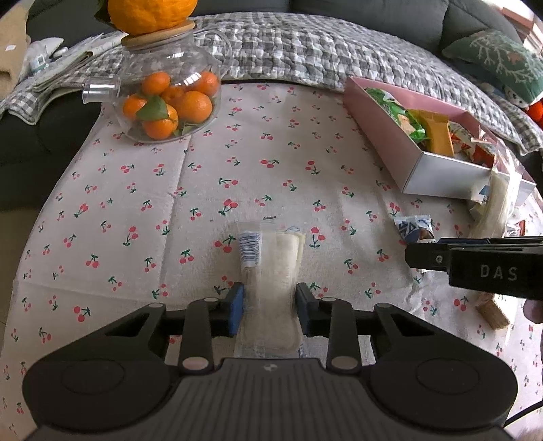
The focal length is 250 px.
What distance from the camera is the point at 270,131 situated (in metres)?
0.271

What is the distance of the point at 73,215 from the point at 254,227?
18.3 cm

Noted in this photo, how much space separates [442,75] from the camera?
0.349 meters

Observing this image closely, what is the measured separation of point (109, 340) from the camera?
0.202 feet

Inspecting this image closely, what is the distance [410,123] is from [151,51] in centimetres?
28.8

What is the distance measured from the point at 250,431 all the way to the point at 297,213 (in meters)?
0.179

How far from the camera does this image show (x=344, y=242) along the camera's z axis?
19.3 centimetres

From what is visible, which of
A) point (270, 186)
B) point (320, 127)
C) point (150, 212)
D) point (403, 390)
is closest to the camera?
point (403, 390)

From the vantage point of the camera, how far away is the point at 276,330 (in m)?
0.129

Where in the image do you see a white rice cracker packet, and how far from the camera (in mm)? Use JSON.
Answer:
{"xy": [275, 271], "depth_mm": 149}

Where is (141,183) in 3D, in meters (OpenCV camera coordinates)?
(-0.124, -0.045, 0.220)

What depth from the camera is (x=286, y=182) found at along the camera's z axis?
8.95 inches

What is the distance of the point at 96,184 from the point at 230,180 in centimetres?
14.7

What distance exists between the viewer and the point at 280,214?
206mm

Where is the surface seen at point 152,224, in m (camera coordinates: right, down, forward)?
(-0.097, -0.005, 0.194)

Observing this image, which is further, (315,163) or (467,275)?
(315,163)

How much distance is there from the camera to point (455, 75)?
396 mm

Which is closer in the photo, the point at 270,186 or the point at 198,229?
the point at 198,229

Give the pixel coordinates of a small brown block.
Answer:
(492, 310)
